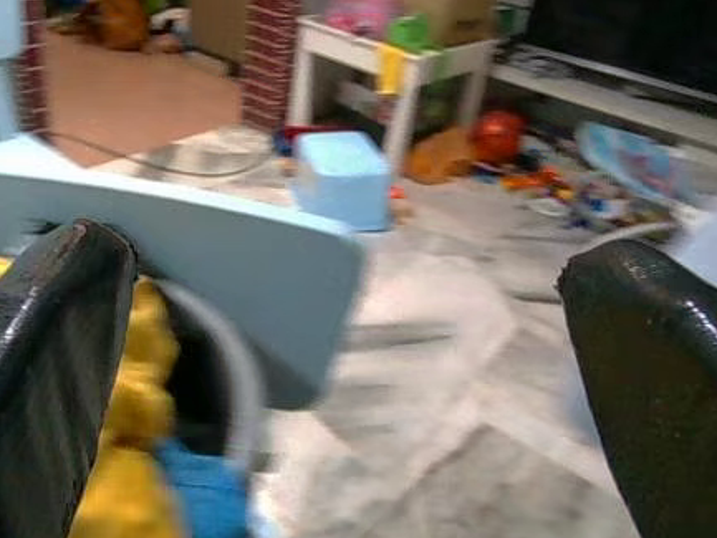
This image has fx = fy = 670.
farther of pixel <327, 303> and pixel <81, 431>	Pixel <327, 303>
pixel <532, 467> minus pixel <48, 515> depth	45.1 in
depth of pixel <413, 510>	43.2 in
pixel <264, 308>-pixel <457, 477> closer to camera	Pixel <264, 308>
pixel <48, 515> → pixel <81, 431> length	0.4 in
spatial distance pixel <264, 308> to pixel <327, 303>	2.2 in
